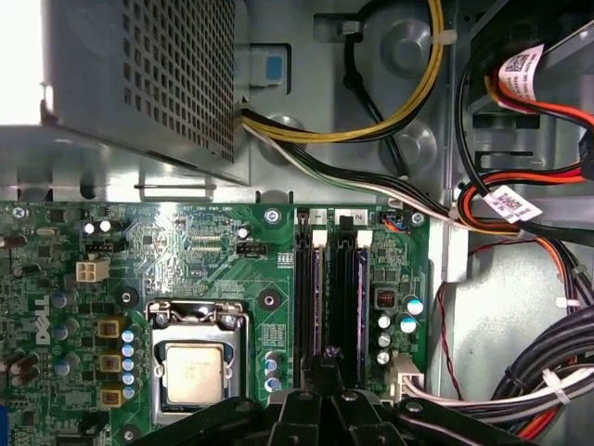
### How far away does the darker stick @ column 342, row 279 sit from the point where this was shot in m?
0.177 m.

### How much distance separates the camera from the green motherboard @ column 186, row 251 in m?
0.189 m.

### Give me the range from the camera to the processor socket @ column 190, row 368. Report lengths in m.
0.187 m.

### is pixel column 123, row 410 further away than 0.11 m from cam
Yes.

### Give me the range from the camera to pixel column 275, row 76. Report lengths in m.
0.193 m.

